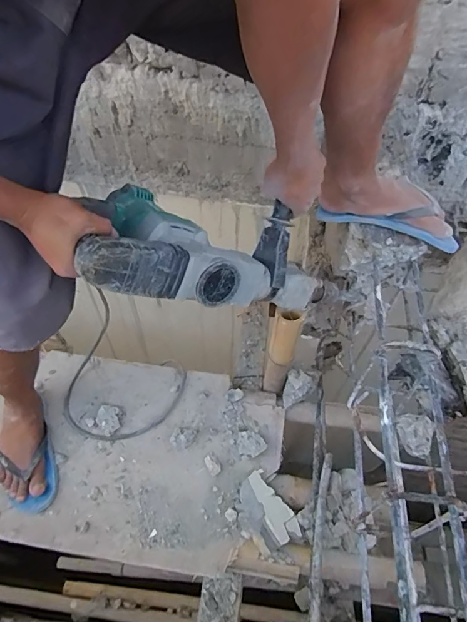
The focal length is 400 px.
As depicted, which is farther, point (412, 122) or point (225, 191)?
point (225, 191)

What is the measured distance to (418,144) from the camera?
2.912ft

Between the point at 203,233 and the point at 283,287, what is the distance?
5.72 inches

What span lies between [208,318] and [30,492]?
2.843ft

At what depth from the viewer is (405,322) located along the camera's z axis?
2.781 ft

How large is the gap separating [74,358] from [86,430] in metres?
0.19

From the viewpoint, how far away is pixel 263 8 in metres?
0.30

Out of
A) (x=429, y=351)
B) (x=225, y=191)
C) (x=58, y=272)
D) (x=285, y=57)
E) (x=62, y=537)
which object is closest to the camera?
(x=285, y=57)

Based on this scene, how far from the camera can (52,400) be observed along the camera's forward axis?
92.2 cm

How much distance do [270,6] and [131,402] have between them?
802 mm

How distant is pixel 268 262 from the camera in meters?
0.59

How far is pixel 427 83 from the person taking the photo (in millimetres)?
788

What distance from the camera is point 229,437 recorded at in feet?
2.87

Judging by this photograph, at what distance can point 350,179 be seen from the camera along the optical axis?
25.14 inches

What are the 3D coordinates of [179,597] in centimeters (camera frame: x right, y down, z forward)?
(-30.5, 161.5, 224.4)

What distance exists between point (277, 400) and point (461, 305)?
44.1 cm

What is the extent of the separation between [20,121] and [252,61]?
0.24 m

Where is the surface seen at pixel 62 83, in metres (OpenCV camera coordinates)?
(-0.174, -0.231, 0.404)

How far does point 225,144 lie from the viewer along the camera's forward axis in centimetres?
96.0

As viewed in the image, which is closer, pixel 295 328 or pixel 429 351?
pixel 429 351

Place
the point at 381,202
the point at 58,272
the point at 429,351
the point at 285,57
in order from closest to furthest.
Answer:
the point at 285,57
the point at 58,272
the point at 429,351
the point at 381,202

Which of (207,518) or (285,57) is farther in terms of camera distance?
(207,518)

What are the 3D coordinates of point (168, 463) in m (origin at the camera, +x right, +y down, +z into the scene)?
(-0.139, 0.323, 0.843)
